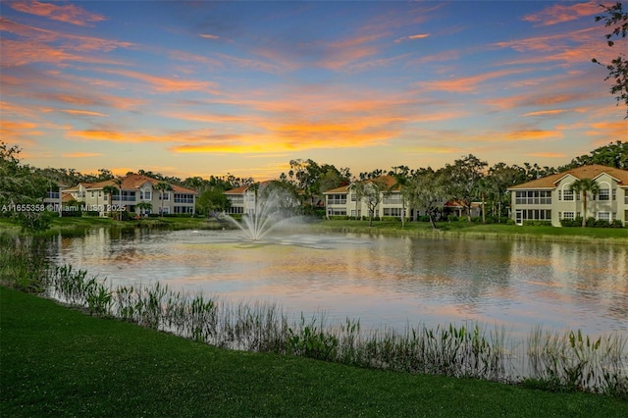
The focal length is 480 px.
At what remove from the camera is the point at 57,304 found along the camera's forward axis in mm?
20031

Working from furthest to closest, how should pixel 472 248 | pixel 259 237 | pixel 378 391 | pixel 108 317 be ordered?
pixel 259 237 → pixel 472 248 → pixel 108 317 → pixel 378 391

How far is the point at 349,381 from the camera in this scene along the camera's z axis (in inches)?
457

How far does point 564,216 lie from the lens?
79.1m

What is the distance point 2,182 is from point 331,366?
21.0 metres

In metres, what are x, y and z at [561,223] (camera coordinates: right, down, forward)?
(39.19, 2.25, 76.69)

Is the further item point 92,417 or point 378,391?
point 378,391

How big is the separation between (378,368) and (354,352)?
3.84 feet

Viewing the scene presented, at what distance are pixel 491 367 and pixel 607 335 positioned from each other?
26.4 feet

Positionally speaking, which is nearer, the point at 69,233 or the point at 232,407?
the point at 232,407

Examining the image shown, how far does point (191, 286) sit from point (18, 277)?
29.7 feet

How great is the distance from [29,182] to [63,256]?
62.1ft

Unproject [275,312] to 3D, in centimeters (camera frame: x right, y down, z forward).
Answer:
(-176, 471, 2206)

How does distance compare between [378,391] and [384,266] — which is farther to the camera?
[384,266]

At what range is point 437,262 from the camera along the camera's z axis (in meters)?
42.4

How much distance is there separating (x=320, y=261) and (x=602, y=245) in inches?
1467

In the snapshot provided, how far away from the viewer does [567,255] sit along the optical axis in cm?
4819

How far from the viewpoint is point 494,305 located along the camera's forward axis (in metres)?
25.2

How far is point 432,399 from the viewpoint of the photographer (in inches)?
415

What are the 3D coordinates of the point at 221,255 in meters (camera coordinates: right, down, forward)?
(-8.89, 4.47, 46.50)

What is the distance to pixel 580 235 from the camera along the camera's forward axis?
6425cm

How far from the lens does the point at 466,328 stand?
20047 millimetres

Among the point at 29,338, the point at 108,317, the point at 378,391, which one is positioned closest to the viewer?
the point at 378,391
